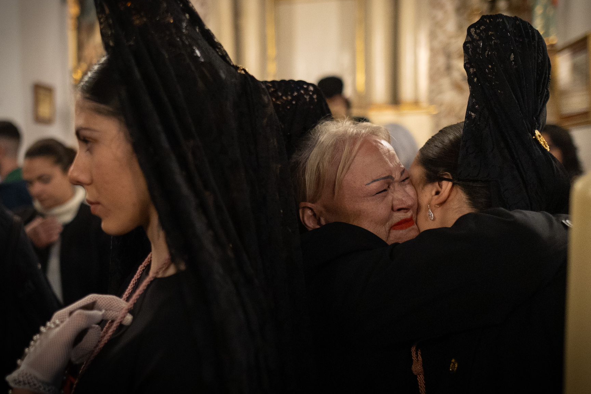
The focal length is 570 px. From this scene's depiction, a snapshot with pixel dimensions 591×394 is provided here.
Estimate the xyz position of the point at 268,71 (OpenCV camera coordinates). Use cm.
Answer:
(-39, -180, 817)

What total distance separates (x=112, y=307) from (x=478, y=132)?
0.93 meters

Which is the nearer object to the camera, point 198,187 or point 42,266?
point 198,187

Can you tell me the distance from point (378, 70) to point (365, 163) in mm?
6445

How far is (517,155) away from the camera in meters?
1.37

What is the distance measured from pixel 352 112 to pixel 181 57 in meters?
6.66

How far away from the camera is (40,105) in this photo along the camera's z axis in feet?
21.4

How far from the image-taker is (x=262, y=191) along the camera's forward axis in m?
1.21

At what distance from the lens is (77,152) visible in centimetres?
120

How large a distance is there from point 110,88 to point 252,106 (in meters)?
0.29

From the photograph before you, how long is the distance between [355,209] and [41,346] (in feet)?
2.82

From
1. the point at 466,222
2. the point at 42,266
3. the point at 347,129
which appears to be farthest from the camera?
the point at 42,266

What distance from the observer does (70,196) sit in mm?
3631

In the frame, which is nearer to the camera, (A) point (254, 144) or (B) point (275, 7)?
(A) point (254, 144)

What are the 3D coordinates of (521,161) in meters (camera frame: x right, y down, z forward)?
(0.54, -0.08, 1.36)

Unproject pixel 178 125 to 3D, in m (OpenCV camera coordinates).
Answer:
(-0.22, -0.14, 1.10)

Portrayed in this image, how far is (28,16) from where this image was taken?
6372 millimetres

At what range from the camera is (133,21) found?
109 cm

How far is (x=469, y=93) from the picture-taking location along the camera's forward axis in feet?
4.47

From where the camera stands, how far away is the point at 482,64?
1.42 meters

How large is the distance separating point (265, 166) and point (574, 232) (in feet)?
2.32

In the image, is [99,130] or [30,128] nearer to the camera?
[99,130]

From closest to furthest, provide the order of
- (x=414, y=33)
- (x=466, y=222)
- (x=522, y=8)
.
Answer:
(x=466, y=222) → (x=522, y=8) → (x=414, y=33)
